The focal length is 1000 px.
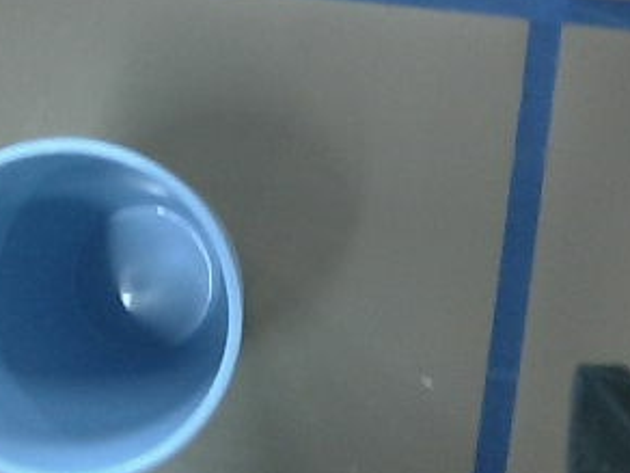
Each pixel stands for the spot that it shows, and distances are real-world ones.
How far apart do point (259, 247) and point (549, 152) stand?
10.2cm

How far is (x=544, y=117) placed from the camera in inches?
13.62

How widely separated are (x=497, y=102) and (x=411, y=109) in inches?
1.13

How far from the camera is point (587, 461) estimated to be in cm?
14.1

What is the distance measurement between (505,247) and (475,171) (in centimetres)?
2.7

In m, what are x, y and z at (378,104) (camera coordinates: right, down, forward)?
(0.022, -0.045, 0.347)

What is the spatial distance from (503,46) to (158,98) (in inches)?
4.70

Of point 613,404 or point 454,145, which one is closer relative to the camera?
point 613,404

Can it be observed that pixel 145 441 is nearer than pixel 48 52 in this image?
Yes

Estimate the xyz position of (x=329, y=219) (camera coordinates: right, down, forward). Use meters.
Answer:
(0.005, -0.006, 0.348)

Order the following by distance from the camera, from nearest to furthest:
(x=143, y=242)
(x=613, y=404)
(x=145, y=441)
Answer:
(x=613, y=404) < (x=145, y=441) < (x=143, y=242)

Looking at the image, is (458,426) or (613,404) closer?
(613,404)

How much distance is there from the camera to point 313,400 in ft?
1.145

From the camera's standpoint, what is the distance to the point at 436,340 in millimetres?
348

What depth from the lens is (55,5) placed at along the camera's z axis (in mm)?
345

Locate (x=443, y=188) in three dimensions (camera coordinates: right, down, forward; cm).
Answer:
(4.3, -1.6, 34.7)

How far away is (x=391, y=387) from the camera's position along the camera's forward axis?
0.349 metres

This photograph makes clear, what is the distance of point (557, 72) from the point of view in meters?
0.345

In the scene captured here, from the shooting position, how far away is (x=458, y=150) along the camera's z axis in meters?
0.347

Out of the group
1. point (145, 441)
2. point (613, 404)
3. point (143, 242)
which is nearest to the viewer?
point (613, 404)

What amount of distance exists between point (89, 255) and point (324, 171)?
0.086 meters

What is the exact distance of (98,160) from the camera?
253mm
